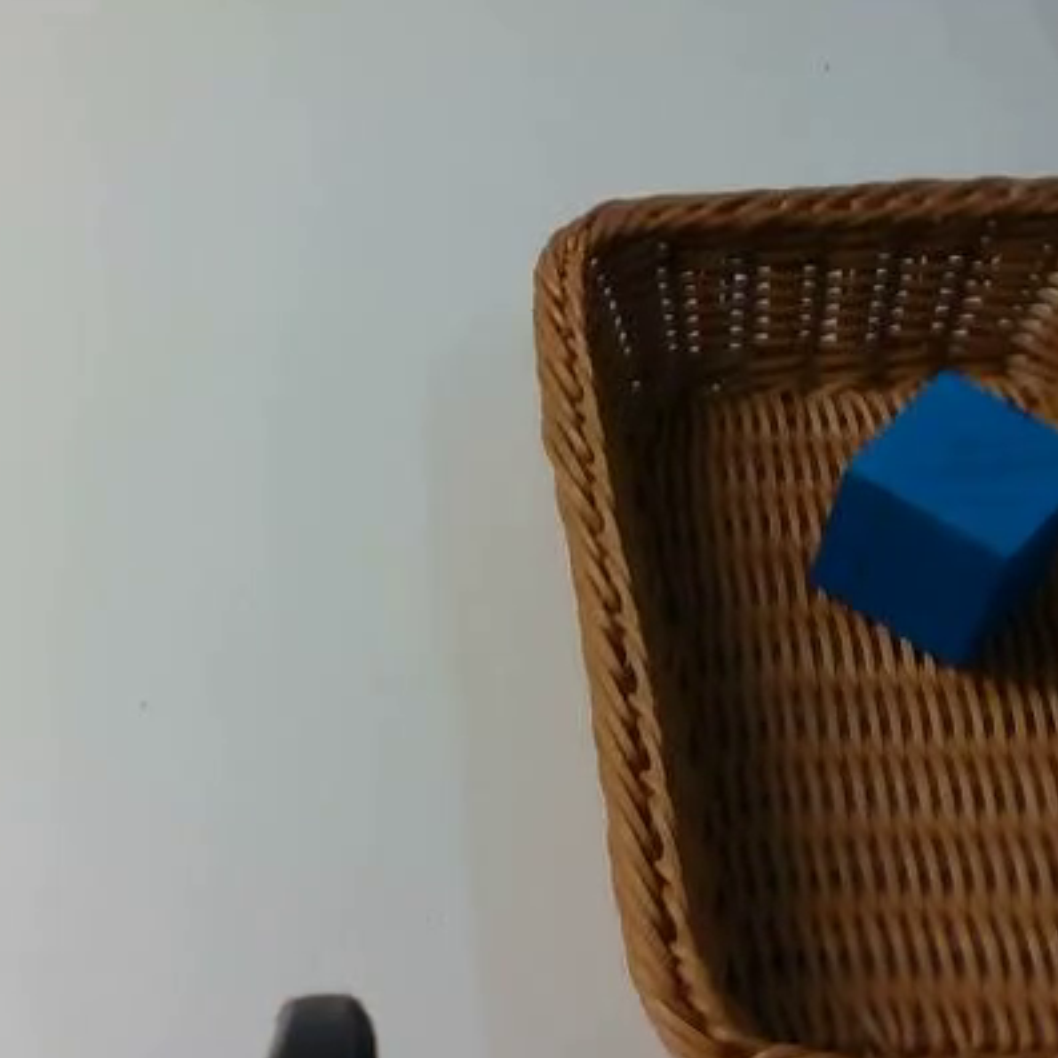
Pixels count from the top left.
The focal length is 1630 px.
1. I'm about to grab the blue cube. How wide is it?
a. 63 mm b. 34 mm c. 117 mm
a.
2. Work out how far the blue cube is from the camera's viewpoint.
a. 430 mm b. 851 mm
a.
3. Please determine how far apart the blue cube located at (955, 513) and the basket located at (614, 638) are.
a. 99 mm b. 169 mm c. 58 mm
a.
4. Give the depth of the basket relative to the camera.
a. 127 mm b. 413 mm c. 229 mm d. 744 mm
b.
